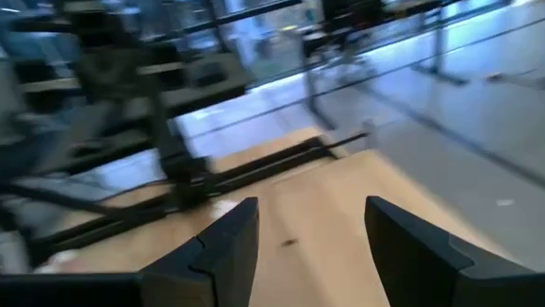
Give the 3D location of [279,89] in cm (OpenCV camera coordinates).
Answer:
(8.7, -74.8, 358.8)

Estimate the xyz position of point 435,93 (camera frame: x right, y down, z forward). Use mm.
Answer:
(1456, -532, 2662)

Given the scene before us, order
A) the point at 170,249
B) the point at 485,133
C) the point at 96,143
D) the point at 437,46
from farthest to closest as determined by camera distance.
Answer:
the point at 437,46
the point at 485,133
the point at 96,143
the point at 170,249

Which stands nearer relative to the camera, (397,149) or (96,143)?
(96,143)

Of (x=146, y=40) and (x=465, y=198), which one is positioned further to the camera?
(x=465, y=198)

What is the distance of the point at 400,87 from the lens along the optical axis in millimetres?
2922

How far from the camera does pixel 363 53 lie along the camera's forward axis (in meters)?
3.736

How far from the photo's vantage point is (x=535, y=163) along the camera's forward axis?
1.713 meters

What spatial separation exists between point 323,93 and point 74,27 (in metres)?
2.980

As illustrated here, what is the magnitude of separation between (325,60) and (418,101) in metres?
1.320

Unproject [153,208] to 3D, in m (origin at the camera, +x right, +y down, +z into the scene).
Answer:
(-0.291, 0.134, 0.761)

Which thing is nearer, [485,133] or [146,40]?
[146,40]

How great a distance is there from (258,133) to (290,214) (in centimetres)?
238.5

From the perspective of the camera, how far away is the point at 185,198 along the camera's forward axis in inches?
29.55

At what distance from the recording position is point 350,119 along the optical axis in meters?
2.635

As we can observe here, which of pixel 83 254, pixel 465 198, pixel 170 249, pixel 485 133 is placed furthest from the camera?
pixel 485 133

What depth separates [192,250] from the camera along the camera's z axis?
67 millimetres

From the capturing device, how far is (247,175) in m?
0.801

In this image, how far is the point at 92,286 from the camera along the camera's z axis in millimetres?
36

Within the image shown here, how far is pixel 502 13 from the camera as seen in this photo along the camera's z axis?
3934 mm

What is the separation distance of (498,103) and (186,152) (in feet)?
8.455

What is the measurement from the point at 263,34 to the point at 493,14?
315.5 centimetres

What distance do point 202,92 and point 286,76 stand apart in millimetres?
2860
